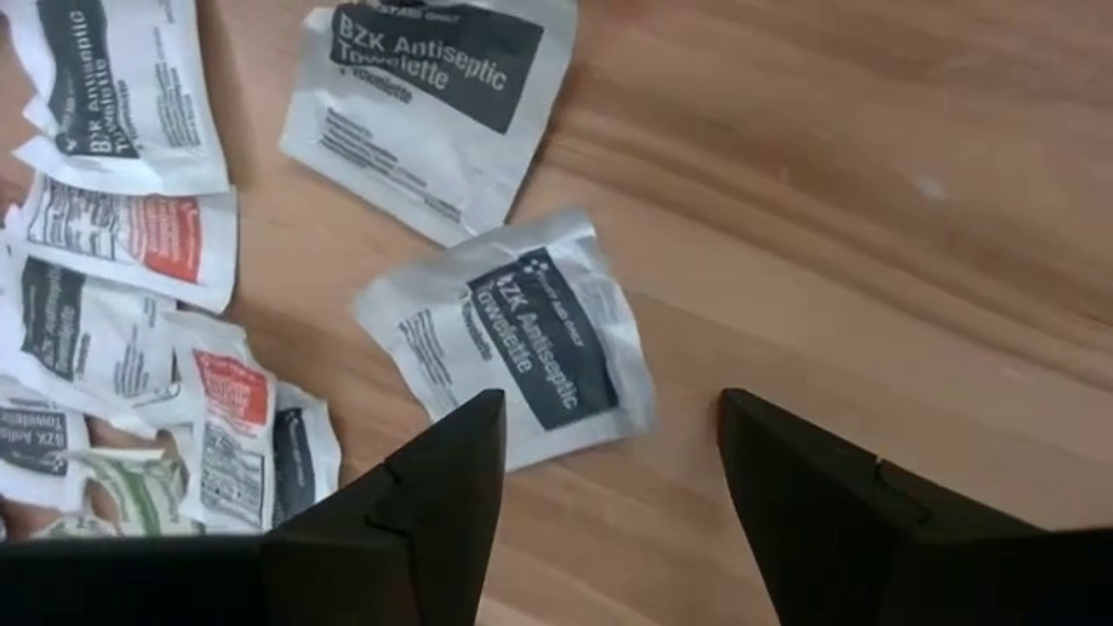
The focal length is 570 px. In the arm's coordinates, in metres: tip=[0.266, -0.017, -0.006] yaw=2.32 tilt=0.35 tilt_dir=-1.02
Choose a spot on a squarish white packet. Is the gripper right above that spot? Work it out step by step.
Squarish white packet: at (513, 339)
Where the gripper would land: (625, 409)
Offset right in the image ≈ -0.023 m
Offset up in the image ≈ 0.012 m
Image right, in the arm's axes = (cos(yaw), sin(yaw)) = (cos(2.32), sin(2.32)) = (-0.681, 0.732)
Image up, in the arm's axes = (-sin(yaw), cos(yaw)) = (-0.732, -0.681)
Move = offset right × image right + offset up × image up = -0.023 × (-0.681, 0.732) + 0.012 × (-0.732, -0.681) = (0.007, -0.025) m
Goal = tip + move = (0.266, -0.017) + (0.007, -0.025) = (0.273, -0.042) m
Length of the move = √(0.007² + (-0.025)²) = 0.026 m
Lined up (within 0.02 m)? 0.026 ≥ 0.02, so no
